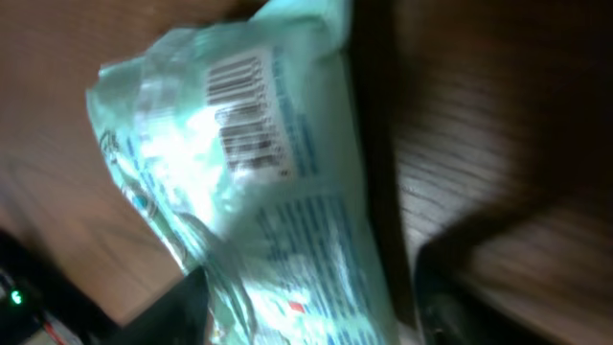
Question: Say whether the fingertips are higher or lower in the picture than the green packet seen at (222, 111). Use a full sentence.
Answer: The fingertips are lower in the picture.

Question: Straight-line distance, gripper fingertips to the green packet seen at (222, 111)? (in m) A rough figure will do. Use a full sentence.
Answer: The green packet seen at (222, 111) sits 0.06 meters from the gripper's fingertips.

